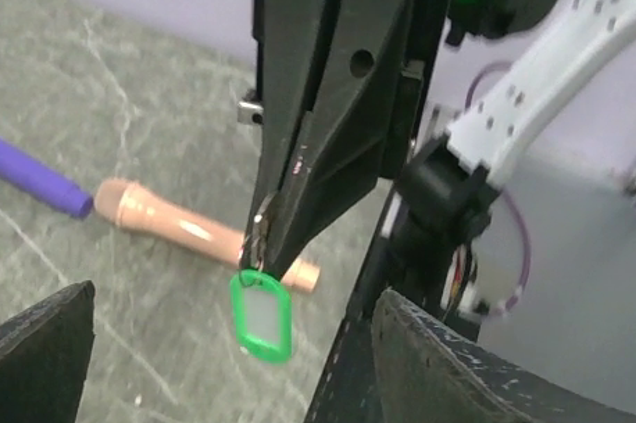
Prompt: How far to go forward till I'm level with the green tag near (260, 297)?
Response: 2.9 cm in the pointing direction.

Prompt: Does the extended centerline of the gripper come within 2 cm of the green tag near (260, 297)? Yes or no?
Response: no

